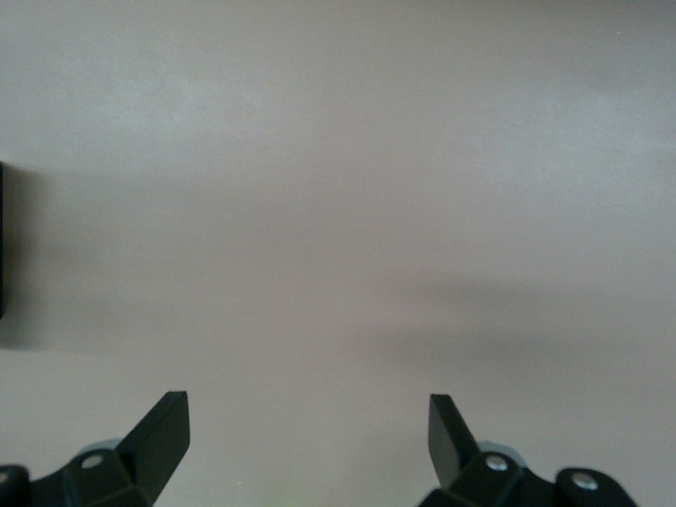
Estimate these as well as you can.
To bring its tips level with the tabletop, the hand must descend 39.9 centimeters.
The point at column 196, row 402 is 0.0 centimeters above the tabletop.
